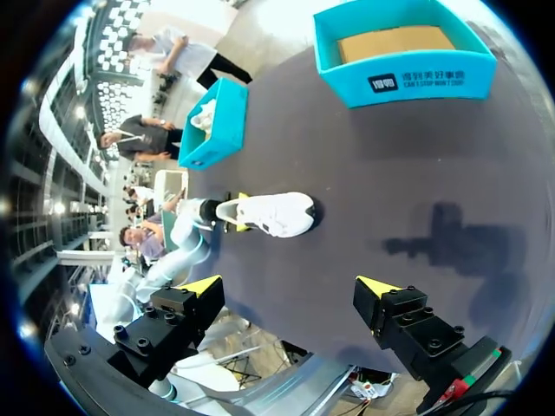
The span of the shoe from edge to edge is 90 mm.
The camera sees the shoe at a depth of 403 mm.
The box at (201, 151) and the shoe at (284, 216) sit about 461 mm from each other.
